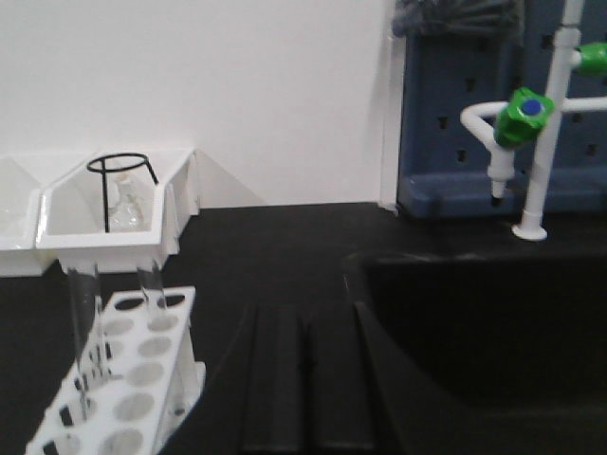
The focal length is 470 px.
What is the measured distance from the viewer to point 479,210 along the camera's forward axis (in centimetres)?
70.6

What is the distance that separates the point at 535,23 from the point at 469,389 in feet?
1.78

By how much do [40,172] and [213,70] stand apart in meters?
0.34

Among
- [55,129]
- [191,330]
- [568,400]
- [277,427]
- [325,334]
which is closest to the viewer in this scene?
[277,427]

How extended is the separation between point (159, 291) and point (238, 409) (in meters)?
0.31

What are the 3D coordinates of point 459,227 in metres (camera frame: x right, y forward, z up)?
(0.233, 0.705, -0.023)

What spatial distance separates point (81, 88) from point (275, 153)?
31.9 centimetres

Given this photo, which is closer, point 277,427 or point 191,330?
point 277,427

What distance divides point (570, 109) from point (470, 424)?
0.63 m

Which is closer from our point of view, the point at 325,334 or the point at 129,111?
the point at 325,334

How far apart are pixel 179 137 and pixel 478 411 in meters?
0.61

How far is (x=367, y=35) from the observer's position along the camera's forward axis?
718 mm

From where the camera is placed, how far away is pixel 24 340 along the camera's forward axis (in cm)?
50.9

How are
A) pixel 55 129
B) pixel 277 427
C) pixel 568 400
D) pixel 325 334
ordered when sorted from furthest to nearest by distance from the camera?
pixel 55 129
pixel 568 400
pixel 325 334
pixel 277 427

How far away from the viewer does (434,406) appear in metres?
0.07

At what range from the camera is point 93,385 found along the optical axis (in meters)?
0.31

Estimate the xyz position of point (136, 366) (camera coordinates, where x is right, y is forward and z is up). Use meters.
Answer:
(-0.115, 0.327, -0.106)

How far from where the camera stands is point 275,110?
761mm

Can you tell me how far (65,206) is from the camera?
2.121 feet

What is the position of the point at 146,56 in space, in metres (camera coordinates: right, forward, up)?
(-0.240, 0.726, 0.239)

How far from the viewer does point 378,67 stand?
736 mm

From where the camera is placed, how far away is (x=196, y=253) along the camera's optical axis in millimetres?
673
